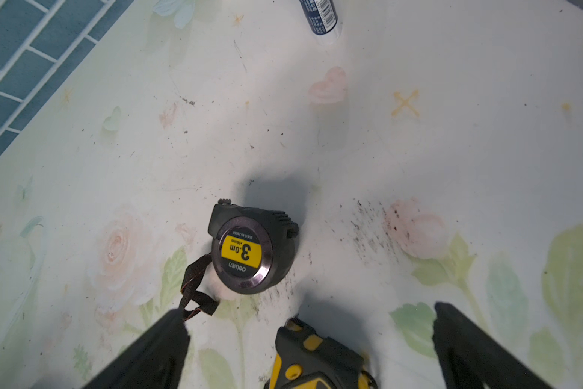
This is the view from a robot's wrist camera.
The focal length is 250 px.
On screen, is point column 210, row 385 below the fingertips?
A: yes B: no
A
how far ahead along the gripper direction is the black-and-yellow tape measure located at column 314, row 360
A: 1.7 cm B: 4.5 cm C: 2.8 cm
C
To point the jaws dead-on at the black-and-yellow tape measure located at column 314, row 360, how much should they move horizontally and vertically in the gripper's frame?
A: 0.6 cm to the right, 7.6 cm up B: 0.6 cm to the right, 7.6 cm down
B
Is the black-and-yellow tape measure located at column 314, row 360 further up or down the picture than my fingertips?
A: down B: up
A
